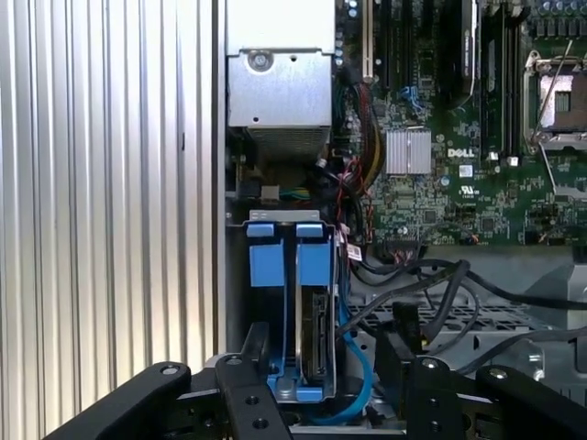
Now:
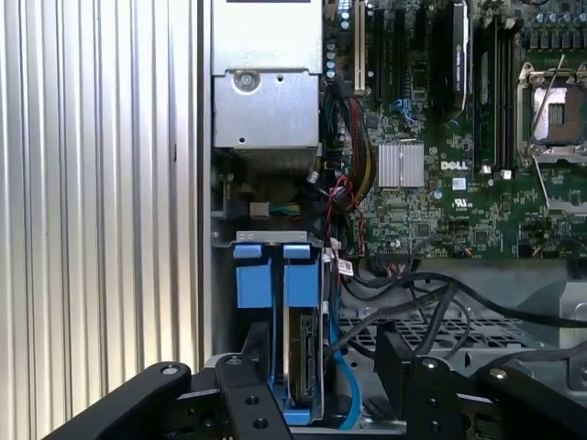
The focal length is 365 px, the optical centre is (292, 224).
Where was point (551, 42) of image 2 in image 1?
[558, 30]
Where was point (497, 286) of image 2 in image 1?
[503, 273]
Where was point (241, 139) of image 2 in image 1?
[255, 119]
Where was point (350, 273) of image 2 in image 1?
[359, 258]
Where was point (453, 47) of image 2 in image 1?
[462, 32]
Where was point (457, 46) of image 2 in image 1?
[465, 31]
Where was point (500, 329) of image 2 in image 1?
[507, 314]
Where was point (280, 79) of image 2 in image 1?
[293, 59]
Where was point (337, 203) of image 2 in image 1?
[346, 187]
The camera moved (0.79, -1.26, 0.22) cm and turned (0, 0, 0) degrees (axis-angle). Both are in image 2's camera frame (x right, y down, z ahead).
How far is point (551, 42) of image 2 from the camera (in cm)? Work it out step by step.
In image 1: (558, 30)
Lens distortion: small
Corrected for the turn = (558, 30) rotated by (0, 0, 0) degrees = (558, 30)
Shift in y = 30 - 42 = -12 px
Pixels from centre = 30 - 224 = -194 px
Depth = (focal length * move down - pixels from centre * move ahead) / shift = (365 * (-1.26) - (-194) * 0.22) / (-12) = (-459.9 - (-42.68)) / (-12) = -417.22 / (-12) = 34.8 cm
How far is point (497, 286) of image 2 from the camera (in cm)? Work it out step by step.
In image 1: (503, 273)
Lens distortion: small
Corrected for the turn = (503, 273) rotated by (0, 0, 0) degrees = (503, 273)
Shift in y = 273 - 286 = -13 px
Pixels from centre = 273 - 224 = 49 px
Depth = (focal length * move down - pixels from centre * move ahead) / shift = (365 * (-1.26) - 49 * 0.22) / (-13) = (-459.9 - 10.78) / (-13) = -470.68 / (-13) = 36.2 cm
